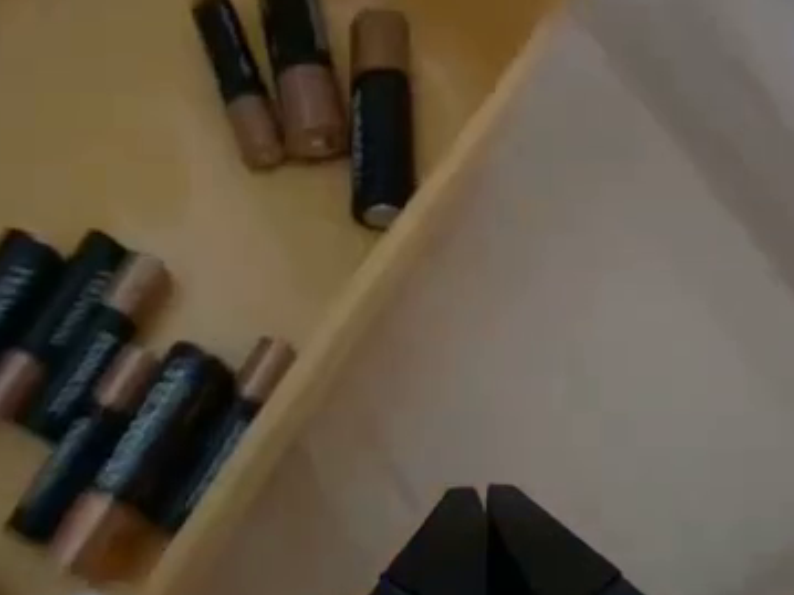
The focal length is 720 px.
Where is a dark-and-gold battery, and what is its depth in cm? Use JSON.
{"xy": [381, 96], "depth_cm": 16.1}
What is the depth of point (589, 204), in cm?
17.0
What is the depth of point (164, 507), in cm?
14.3
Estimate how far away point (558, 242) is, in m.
0.167
